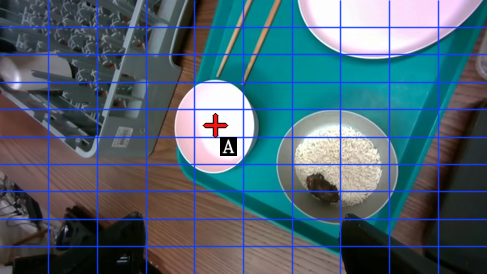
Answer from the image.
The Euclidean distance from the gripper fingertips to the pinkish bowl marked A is 27.1 centimetres.
